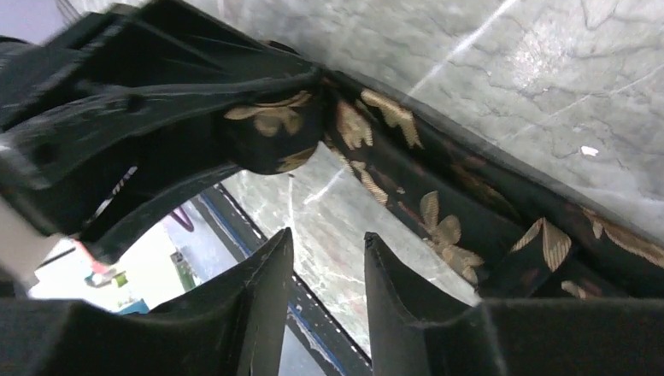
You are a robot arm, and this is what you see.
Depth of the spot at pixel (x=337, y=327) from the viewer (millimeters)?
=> 325 millimeters
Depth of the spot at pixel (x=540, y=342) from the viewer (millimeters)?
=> 30 millimeters
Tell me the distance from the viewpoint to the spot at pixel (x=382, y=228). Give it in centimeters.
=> 20.5 centimeters
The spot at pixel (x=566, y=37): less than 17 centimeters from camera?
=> yes
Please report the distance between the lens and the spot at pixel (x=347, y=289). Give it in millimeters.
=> 275 millimeters
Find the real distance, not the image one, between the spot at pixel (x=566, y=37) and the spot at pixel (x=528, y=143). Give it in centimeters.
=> 3.3 centimeters
